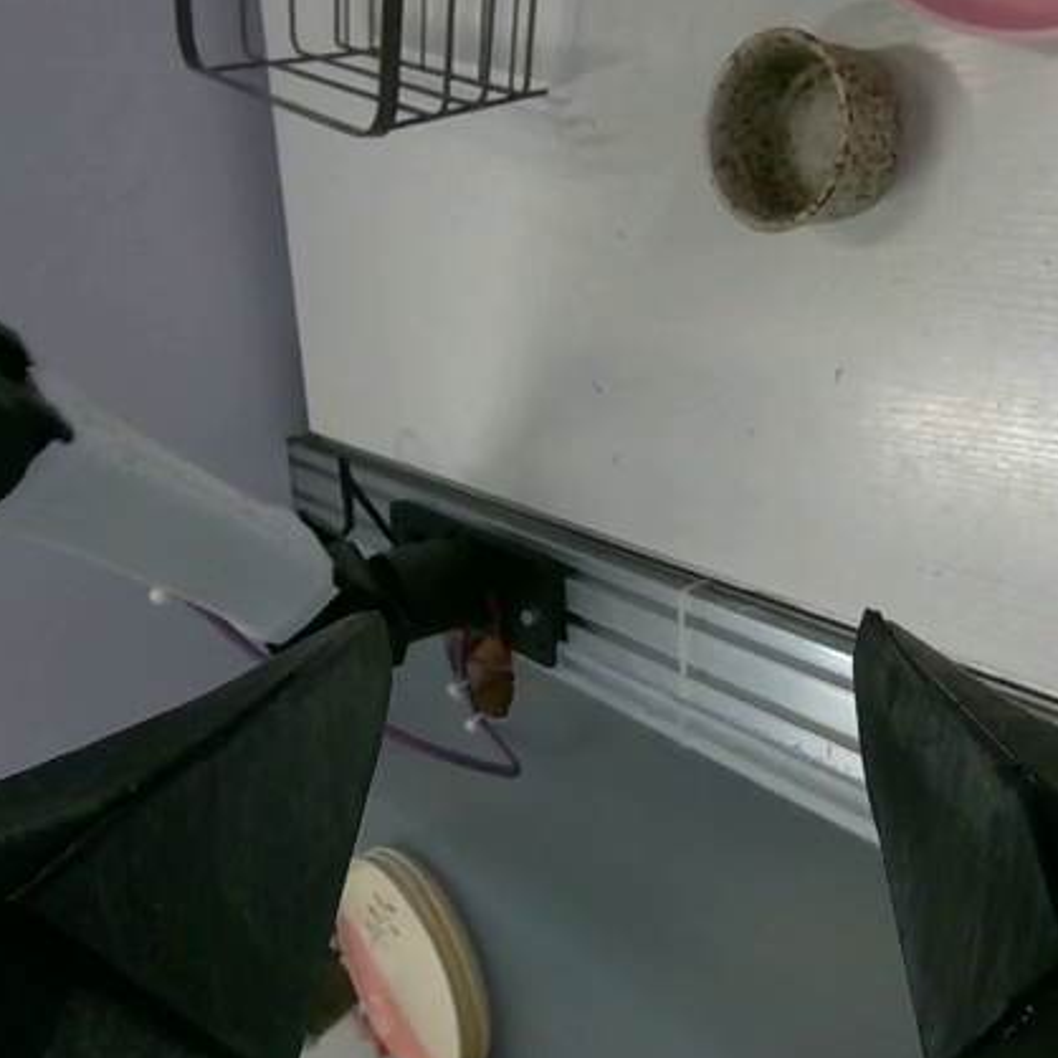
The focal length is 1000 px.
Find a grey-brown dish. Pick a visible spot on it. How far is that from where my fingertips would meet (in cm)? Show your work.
Where the fingertips would meet: at (615, 637), depth ≈ 14.9 cm
Grey-brown dish: at (803, 127), depth ≈ 40.0 cm
Forward = object depth − fingertip depth = 40.0 − 14.9 = 25.1 cm
Right of the fingertips ≈ 6.7 cm
Down from the fingertips ≈ -17.4 cm
Straight-line distance = √(forward² + right² + down²) = √(25.1² + 6.7² + (-17.4)²) = 31.3 cm
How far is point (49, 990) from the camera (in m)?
0.067
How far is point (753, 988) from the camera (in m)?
0.547
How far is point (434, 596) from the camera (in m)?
0.630
